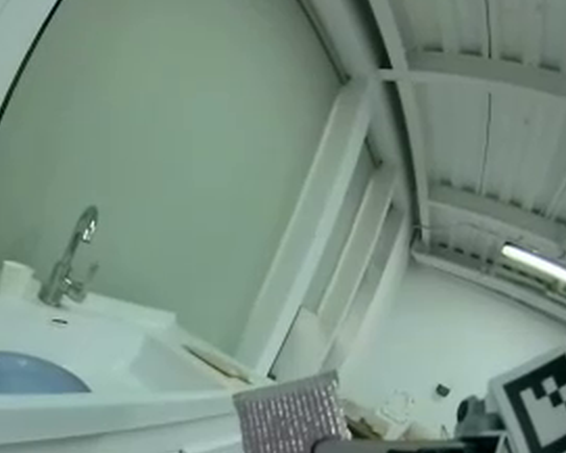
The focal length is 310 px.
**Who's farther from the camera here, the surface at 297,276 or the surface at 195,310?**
The surface at 297,276.

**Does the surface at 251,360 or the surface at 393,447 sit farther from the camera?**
The surface at 251,360.

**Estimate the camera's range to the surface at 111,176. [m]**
0.92 m.

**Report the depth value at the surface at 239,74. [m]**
1.39 m.

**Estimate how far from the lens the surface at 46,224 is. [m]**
0.74 m.

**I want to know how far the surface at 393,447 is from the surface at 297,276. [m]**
1.70 m.

